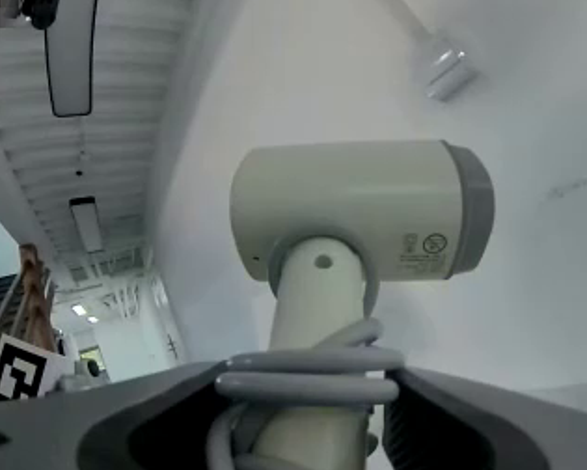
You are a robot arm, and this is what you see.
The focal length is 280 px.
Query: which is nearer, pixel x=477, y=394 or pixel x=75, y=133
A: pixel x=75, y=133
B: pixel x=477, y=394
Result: B: pixel x=477, y=394
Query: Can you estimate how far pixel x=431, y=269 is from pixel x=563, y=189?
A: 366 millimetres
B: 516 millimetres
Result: A: 366 millimetres
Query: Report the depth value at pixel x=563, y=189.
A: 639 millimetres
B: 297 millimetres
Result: B: 297 millimetres
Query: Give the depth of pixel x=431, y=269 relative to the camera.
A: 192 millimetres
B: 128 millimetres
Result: B: 128 millimetres
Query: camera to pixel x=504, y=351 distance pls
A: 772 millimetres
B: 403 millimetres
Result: B: 403 millimetres
